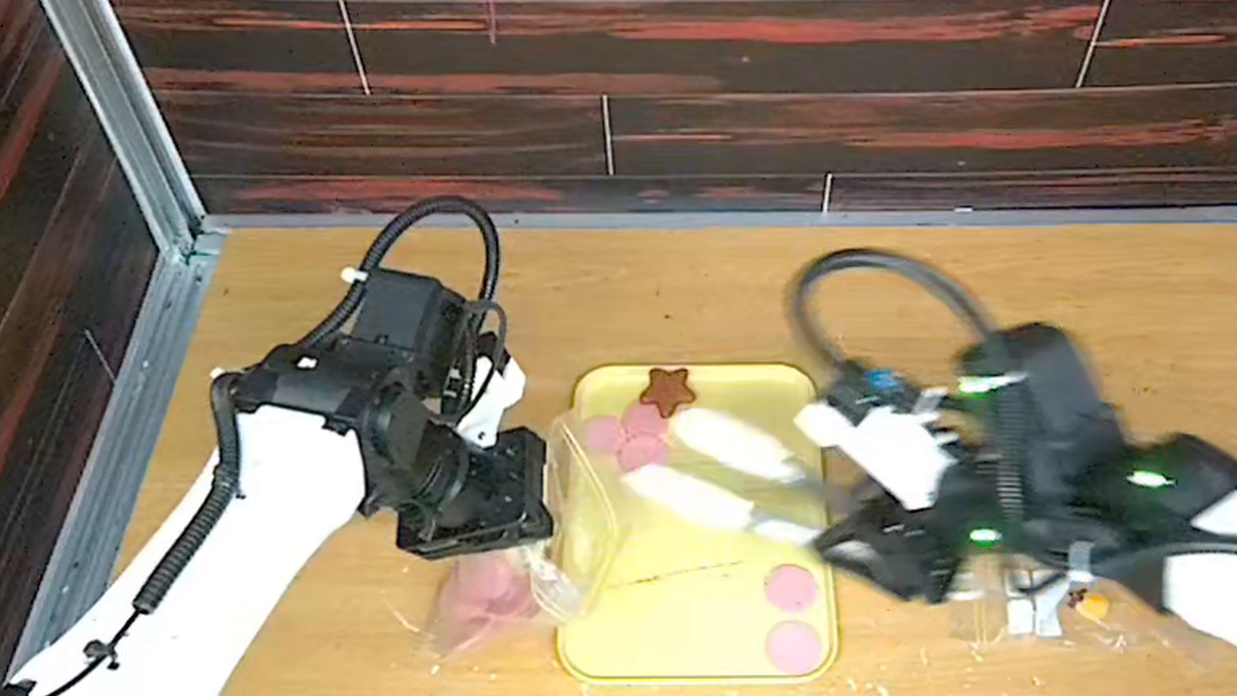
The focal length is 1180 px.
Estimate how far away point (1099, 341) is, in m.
1.122
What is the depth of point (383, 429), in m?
0.601
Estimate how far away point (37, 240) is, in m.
1.009
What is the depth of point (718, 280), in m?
1.183
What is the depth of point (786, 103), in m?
1.118
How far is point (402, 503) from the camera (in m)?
0.695
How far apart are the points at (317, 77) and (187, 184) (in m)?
0.227
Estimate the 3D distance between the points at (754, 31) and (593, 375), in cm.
34.4
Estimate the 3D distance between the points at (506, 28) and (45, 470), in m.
0.556
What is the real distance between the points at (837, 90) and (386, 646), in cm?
63.6
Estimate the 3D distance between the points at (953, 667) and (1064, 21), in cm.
57.3
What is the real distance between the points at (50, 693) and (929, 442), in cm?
47.0
